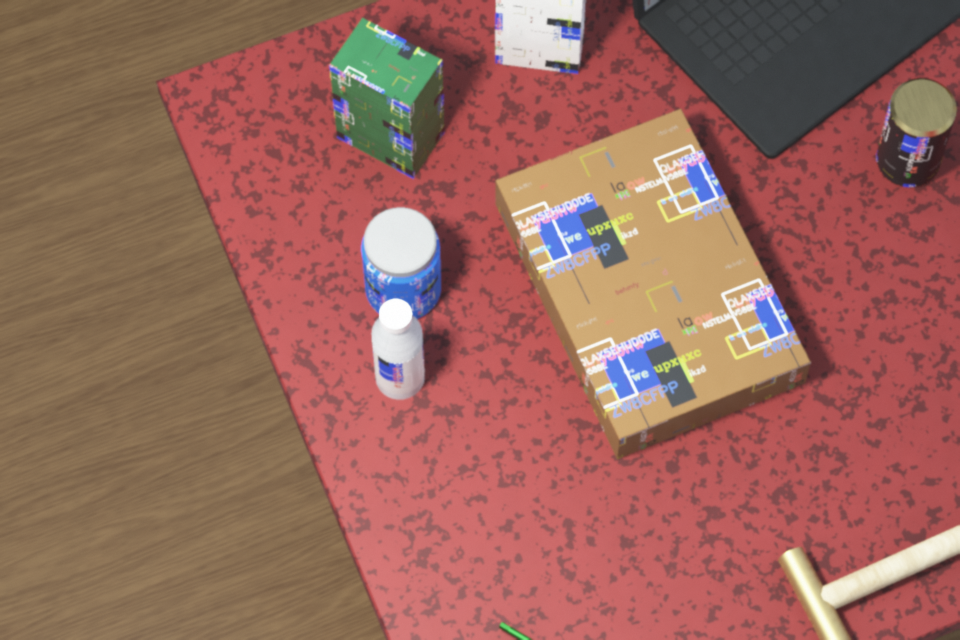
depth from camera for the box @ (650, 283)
~2.98 meters

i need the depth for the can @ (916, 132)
~2.97 meters

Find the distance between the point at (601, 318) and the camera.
~2.96 meters

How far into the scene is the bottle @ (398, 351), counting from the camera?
~2.88 meters

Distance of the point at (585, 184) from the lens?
~3.02 meters

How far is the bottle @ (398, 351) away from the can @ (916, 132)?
~0.56 meters

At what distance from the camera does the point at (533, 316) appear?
~3.03 meters

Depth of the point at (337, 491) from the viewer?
~2.95 meters

